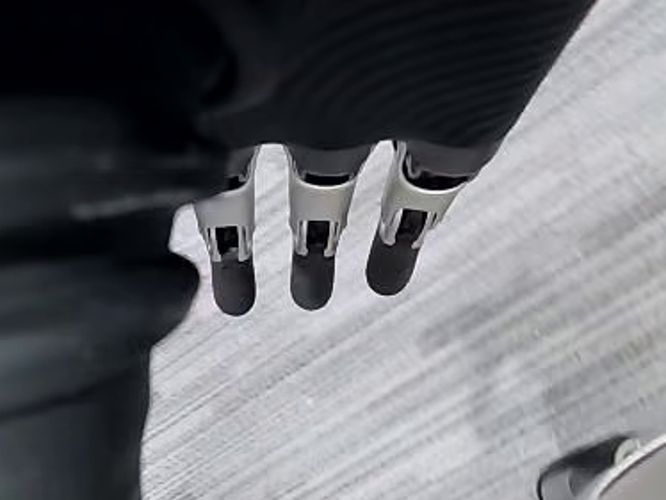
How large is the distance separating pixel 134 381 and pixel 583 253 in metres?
0.570

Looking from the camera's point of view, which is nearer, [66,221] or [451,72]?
[66,221]

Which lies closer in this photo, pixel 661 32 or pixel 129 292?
pixel 129 292

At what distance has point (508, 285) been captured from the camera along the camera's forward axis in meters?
0.571

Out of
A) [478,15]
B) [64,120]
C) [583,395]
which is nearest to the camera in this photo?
[64,120]

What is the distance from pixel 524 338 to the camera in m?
0.553

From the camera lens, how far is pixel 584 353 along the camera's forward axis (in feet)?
1.762

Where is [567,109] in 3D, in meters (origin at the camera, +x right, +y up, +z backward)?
(0.235, 0.139, -0.607)

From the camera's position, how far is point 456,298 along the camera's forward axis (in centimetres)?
58.1

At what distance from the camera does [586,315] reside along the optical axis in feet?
1.789

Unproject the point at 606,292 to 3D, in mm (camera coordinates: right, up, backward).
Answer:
(260, -44, -548)

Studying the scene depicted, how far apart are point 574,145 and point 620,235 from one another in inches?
4.10

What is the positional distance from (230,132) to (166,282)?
21mm

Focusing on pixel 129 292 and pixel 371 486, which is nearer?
pixel 129 292

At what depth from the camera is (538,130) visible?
60.8 cm

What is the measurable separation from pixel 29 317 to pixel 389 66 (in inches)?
2.03

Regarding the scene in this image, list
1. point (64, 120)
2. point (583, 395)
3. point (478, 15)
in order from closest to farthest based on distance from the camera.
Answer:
point (64, 120), point (478, 15), point (583, 395)

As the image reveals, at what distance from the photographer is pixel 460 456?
0.536m

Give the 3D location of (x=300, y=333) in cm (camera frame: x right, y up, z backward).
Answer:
(-3.9, -9.7, -61.3)

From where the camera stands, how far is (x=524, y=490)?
0.515 metres

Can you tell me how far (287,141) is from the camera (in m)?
0.083

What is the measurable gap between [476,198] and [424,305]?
12.5 centimetres

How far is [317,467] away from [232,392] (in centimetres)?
13.4
